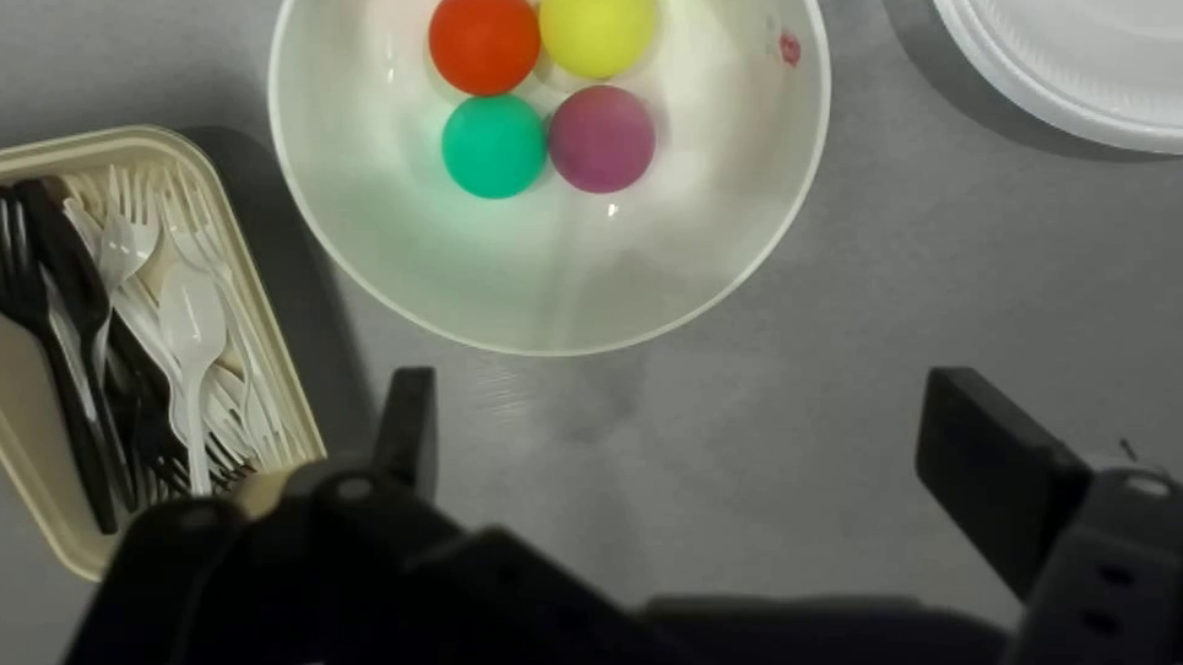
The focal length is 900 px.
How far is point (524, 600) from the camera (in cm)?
8.8
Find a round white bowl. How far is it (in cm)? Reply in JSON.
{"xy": [559, 271], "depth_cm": 35.6}
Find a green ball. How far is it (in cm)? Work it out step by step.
Position in the image: (493, 134)
Edge pixels: (443, 152), (544, 142)
Span in the image = √((544 - 443)² + (152 - 142)²) = 101 px
True span ≈ 3.8 cm
Distance from the camera = focal length · true span / span in the image = 900 · 3.8 / 101 = 33.9 cm
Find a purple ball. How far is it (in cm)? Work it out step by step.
Position in the image: (602, 124)
Edge pixels: (554, 164), (649, 116)
Span in the image = √((649 - 554)² + (164 - 116)²) = 106 px
True span ≈ 3.9 cm
Distance from the camera = focal length · true span / span in the image = 900 · 3.9 / 106 = 33.1 cm
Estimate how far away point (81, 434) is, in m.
0.44
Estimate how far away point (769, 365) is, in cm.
41.3
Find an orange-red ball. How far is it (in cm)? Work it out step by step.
Position in the image: (482, 20)
Edge pixels: (429, 38), (540, 38)
Span in the image = 540 - 429 = 111 px
True span ≈ 3.9 cm
Distance from the camera = focal length · true span / span in the image = 900 · 3.9 / 111 = 31.6 cm
